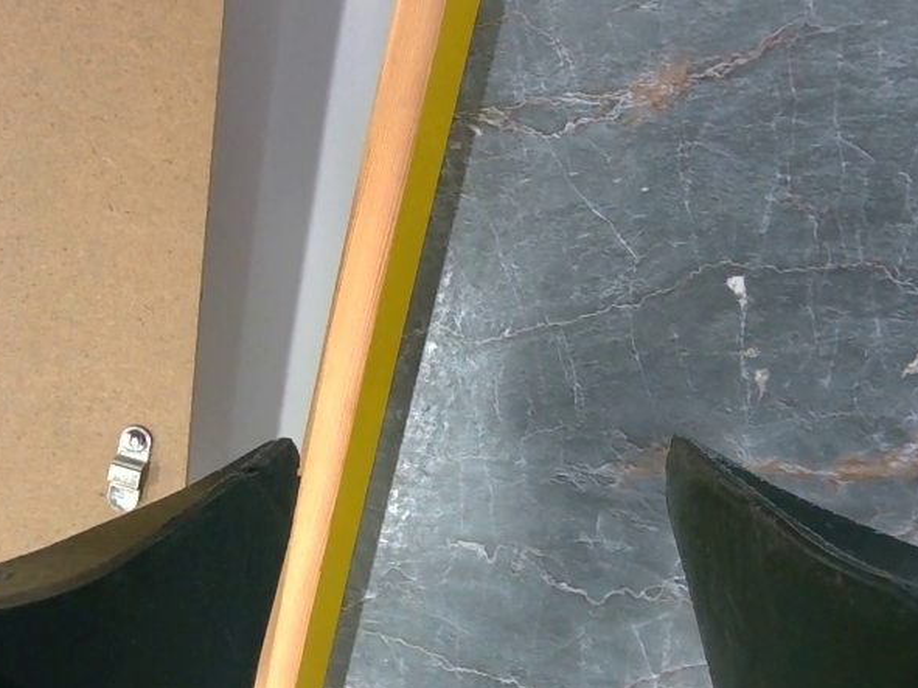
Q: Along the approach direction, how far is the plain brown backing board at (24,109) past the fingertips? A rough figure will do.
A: Looks like 8 centimetres.
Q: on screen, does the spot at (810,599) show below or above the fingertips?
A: The spot at (810,599) appears below the fingertips in the picture.
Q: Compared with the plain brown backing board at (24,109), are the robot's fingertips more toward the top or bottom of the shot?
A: The robot's fingertips are nearer the bottom of the shot than the plain brown backing board at (24,109).
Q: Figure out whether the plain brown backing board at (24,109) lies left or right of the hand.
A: The answer is left.
